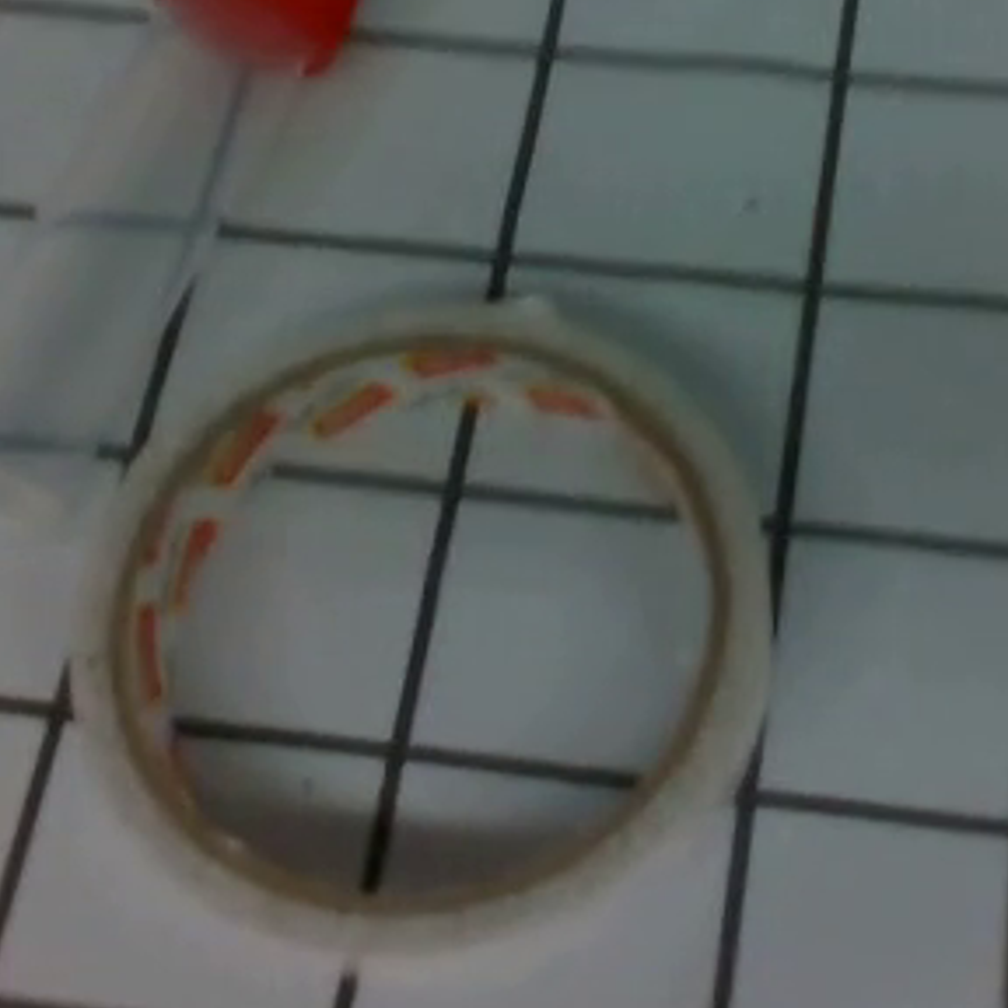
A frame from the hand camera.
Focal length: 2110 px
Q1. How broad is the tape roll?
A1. about 0.098 m

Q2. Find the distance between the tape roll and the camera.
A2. about 0.313 m

